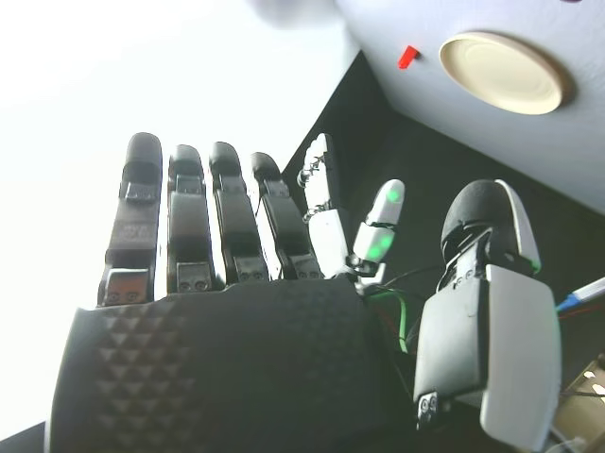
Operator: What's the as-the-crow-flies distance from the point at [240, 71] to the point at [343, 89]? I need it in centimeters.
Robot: Around 22.7 cm, point to point.
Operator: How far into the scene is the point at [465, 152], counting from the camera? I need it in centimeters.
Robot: 65.7 cm from the camera.
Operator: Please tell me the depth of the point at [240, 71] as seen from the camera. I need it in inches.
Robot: 17.4 in or so.
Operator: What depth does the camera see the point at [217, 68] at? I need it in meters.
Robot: 0.420 m.
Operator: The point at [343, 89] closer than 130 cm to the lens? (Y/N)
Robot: Y
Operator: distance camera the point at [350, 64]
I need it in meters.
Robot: Depth: 0.539 m.
